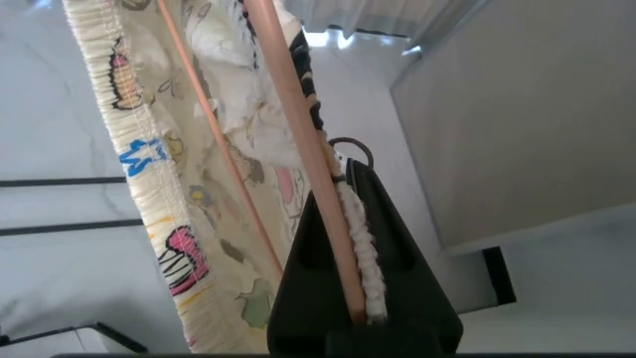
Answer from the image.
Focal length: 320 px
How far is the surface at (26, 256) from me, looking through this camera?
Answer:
around 34.5 inches
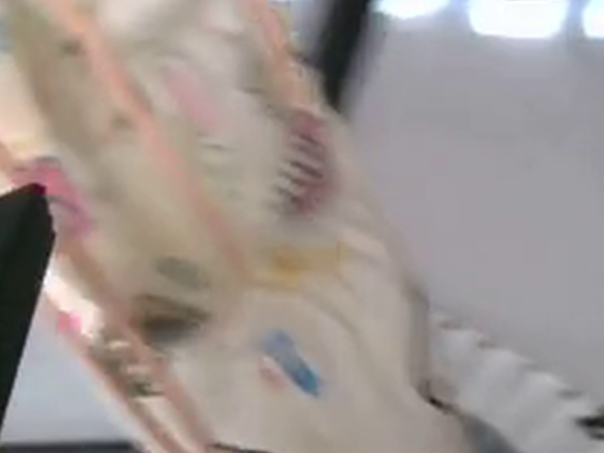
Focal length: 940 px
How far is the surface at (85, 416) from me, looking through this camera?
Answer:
around 43.2 inches
